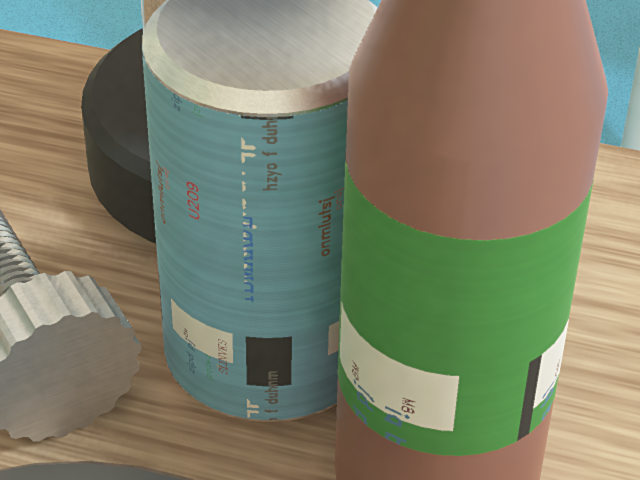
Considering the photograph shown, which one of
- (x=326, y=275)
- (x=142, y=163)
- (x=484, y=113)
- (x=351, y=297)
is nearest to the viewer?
(x=484, y=113)

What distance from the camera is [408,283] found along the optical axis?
1.172ft

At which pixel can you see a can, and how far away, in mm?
[251, 196], 390 mm

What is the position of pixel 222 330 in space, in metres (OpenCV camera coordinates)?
(-0.027, 0.026, 0.426)

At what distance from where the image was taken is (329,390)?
447 mm

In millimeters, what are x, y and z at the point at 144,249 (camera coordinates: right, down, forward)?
(-59, 3, 510)

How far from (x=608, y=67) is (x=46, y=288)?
1879 mm

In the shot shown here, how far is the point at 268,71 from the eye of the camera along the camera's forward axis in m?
0.379

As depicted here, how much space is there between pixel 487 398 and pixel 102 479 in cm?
11.0

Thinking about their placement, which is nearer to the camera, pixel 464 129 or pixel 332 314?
pixel 464 129

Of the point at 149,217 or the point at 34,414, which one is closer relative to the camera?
the point at 34,414

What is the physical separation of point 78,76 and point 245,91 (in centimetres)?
22.6

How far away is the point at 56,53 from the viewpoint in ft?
1.952

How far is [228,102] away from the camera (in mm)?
373

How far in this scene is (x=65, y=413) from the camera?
44.2 centimetres

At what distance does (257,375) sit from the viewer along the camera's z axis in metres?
0.435

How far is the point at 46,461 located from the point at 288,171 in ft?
0.401

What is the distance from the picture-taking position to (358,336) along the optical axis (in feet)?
1.259
